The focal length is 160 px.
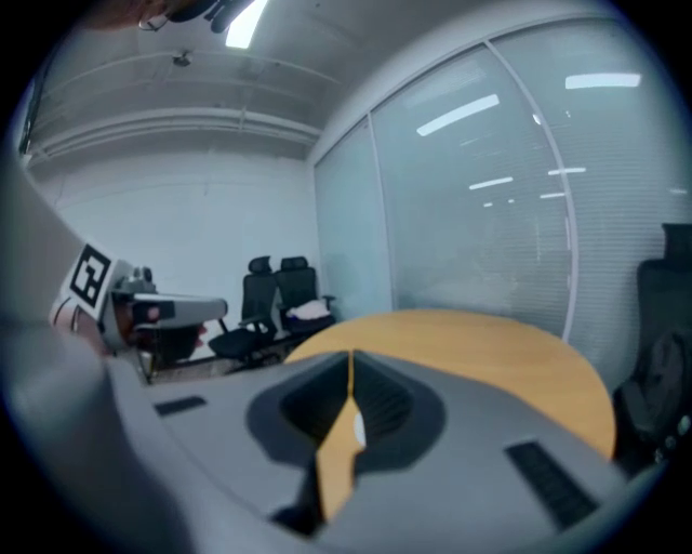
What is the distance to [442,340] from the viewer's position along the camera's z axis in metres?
0.547

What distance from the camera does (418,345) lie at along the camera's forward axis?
537 millimetres

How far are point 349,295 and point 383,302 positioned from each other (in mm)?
455

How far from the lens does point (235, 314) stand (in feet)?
5.535

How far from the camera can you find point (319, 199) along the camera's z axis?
1.959 m

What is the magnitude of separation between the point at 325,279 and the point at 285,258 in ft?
1.870

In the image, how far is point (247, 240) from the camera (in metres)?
1.761

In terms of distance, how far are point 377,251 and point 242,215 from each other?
1671 millimetres

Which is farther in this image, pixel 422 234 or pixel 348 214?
pixel 348 214

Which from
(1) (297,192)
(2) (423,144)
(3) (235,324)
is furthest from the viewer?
(1) (297,192)

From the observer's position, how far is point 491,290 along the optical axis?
67.1cm

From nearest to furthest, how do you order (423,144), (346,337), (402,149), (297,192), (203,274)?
(346,337), (423,144), (402,149), (203,274), (297,192)

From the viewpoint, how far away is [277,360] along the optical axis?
159.8cm

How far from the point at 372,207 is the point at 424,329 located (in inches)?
39.73

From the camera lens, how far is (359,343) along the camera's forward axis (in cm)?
60.5

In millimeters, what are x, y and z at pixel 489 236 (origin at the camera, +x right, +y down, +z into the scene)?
(695, -183, 652)

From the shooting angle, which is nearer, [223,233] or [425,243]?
[425,243]

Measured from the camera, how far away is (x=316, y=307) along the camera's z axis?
1.841 metres

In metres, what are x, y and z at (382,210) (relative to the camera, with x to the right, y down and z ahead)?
(0.251, -0.477, 1.177)

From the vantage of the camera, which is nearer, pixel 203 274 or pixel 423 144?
pixel 423 144

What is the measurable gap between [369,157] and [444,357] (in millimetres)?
1477

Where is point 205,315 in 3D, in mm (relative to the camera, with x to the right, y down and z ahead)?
(-157, 46, 142)

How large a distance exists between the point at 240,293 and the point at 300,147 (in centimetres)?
228.1
